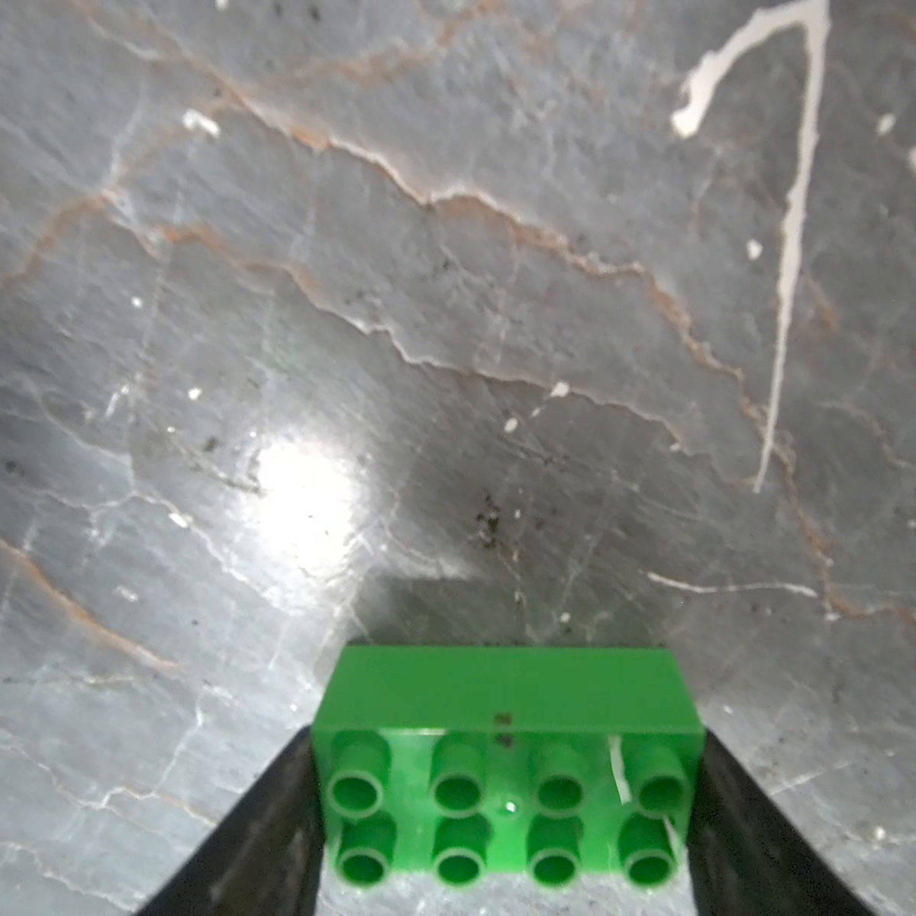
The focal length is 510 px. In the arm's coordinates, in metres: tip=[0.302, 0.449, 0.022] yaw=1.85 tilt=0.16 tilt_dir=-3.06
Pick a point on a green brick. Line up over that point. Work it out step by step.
Green brick: pixel (479, 752)
Where the gripper would land: (516, 752)
Error right in the image ≈ -0.006 m
Error up in the image ≈ 0.010 m
Image right, in the arm's axes = (cos(yaw), sin(yaw)) = (cos(1.85), sin(1.85)) = (-0.276, 0.961)
Image up, in the arm's axes = (-sin(yaw), cos(yaw)) = (-0.961, -0.276)
Move = error right × image right + error up × image up = -0.006 × (-0.276, 0.961) + 0.010 × (-0.961, -0.276) = (-0.008, -0.009) m
Target = tip + move = (0.302, 0.449) + (-0.008, -0.009) = (0.294, 0.440) m
Distance to move = √((-0.008)² + (-0.009)²) = 0.012 m
Lined up before moving (within 0.02 m)? 0.012 < 0.02, so yes
